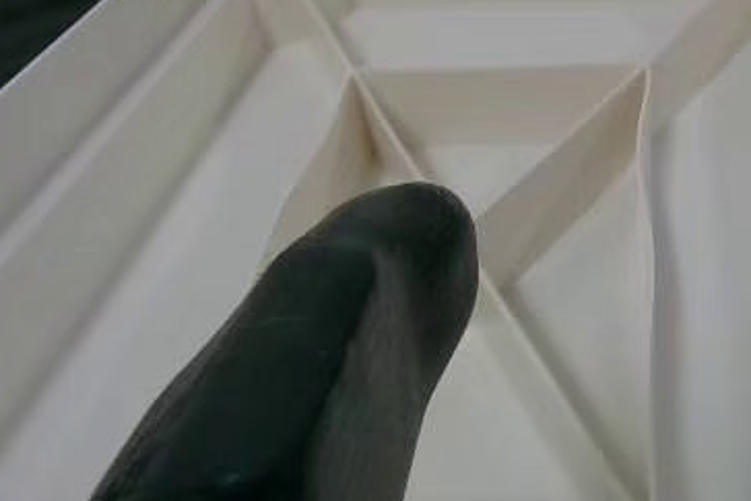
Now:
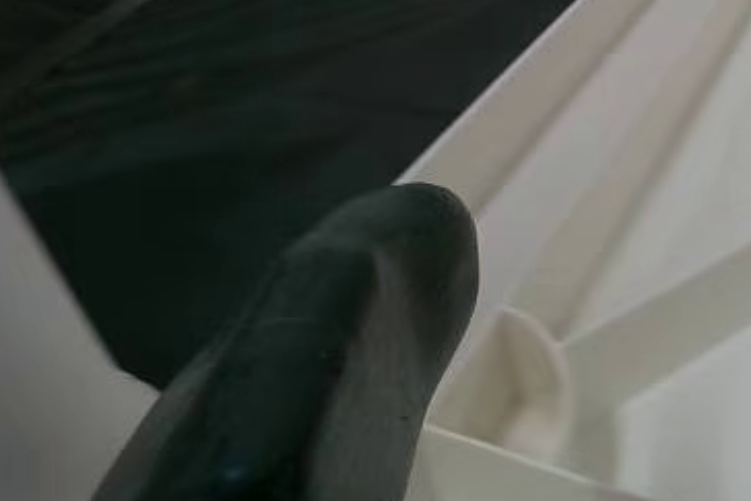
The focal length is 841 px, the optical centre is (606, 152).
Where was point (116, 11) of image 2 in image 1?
out of view
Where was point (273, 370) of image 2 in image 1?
on the gripper
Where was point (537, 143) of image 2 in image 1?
out of view
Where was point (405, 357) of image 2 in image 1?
on the gripper
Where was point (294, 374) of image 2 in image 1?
on the gripper
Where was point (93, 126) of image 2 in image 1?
out of view
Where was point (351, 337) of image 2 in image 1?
on the gripper
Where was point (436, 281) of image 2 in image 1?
on the gripper
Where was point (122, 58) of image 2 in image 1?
out of view
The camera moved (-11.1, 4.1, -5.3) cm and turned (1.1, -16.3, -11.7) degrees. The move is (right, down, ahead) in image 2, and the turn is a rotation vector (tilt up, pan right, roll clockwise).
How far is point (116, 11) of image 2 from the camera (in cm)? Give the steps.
Same point in image 1: out of view, so can't triangulate
Depth ≈ 47.9 cm
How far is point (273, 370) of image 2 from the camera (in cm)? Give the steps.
Same point in image 1: it moves with the camera, so can't triangulate
Depth ≈ 6.1 cm
